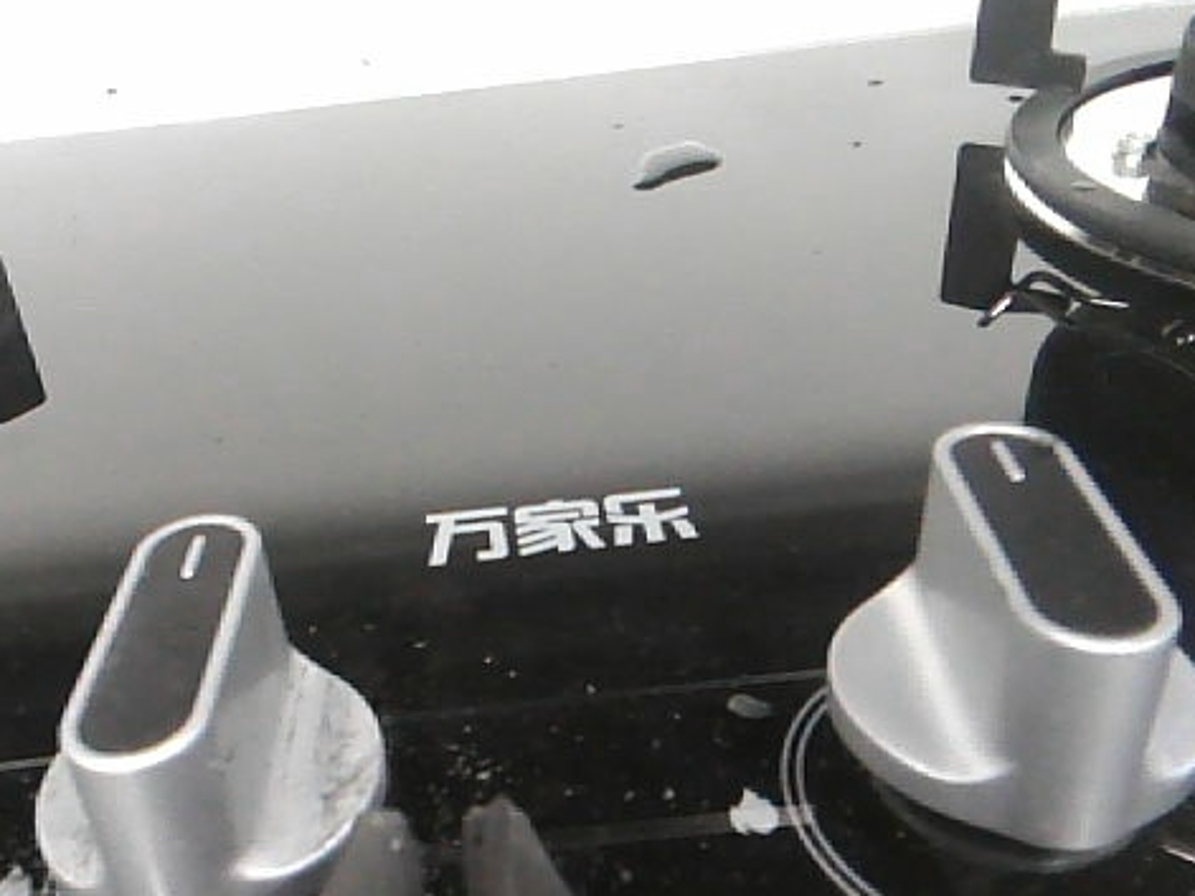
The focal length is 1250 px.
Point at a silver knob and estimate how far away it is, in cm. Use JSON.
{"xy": [206, 785], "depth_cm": 13.7}
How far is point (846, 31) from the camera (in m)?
0.476
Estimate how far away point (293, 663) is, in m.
0.166
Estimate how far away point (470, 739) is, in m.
0.183
